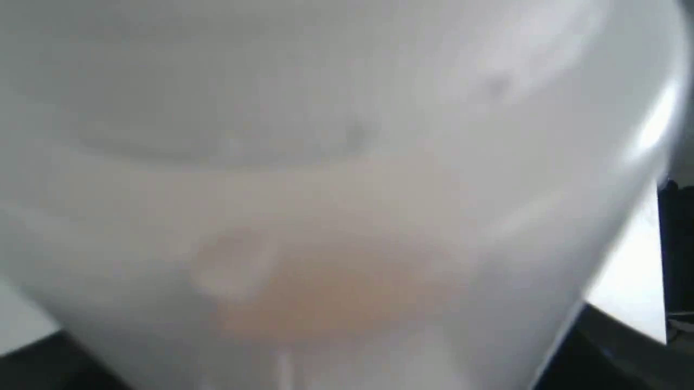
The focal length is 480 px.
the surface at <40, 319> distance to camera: 23 centimeters.
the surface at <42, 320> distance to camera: 23 centimeters.
